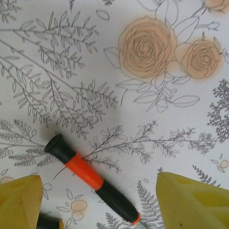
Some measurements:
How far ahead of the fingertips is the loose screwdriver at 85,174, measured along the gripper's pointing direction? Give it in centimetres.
3 centimetres more.
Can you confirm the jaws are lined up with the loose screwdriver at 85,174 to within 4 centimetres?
Yes
